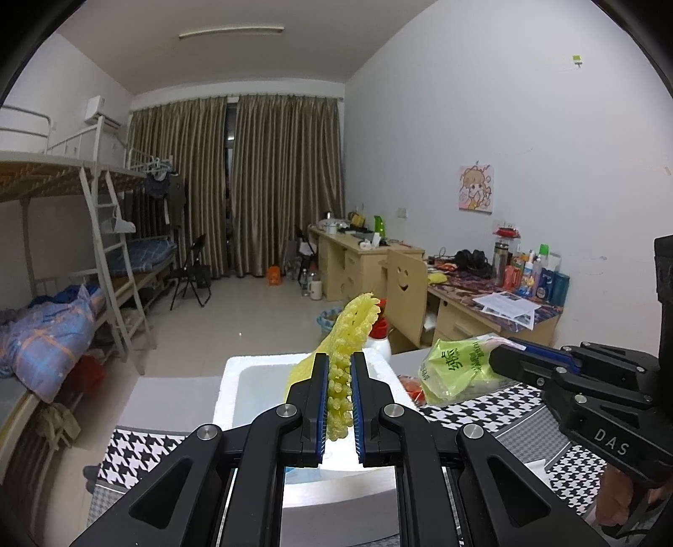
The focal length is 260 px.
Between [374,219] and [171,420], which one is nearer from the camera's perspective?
[171,420]

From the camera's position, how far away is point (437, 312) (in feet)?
3.796

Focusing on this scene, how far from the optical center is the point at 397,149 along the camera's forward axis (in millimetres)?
2191

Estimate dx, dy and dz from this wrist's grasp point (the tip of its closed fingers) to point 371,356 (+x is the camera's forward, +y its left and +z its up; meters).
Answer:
(0.155, -0.037, -0.036)

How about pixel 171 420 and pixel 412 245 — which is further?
pixel 412 245

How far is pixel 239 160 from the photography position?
10.184 ft

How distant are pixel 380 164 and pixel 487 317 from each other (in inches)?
90.72

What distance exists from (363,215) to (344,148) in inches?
50.37

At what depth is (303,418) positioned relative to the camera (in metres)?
0.077

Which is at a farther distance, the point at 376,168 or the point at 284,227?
the point at 284,227

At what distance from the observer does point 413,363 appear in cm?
54.1

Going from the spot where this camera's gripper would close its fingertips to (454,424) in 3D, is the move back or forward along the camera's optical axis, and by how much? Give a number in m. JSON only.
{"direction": "forward", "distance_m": 0.232}

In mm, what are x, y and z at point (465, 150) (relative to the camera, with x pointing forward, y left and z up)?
(1395, -844, 953)

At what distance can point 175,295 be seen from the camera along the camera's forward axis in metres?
2.514

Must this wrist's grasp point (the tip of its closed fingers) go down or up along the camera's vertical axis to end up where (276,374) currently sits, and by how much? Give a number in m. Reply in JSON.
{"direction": "down", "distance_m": 0.053}

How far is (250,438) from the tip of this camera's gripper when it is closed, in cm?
7.1

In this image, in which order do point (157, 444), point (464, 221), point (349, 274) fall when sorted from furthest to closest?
point (349, 274), point (464, 221), point (157, 444)

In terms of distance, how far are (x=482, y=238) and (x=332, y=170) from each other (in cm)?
277.4

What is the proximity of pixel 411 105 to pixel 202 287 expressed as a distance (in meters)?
3.177

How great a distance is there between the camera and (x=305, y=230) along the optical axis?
371.0 centimetres

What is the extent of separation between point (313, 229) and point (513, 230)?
2.477 m

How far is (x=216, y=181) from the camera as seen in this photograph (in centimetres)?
310.6

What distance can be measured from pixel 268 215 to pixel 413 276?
9.457 feet

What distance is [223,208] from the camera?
326.0 centimetres

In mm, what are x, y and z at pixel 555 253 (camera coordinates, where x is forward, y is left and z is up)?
(924, -1058, 194)

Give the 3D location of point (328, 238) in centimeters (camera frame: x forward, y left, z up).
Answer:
(257.0, 10.6, 54.4)

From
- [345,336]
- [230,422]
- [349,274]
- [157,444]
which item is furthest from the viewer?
[349,274]
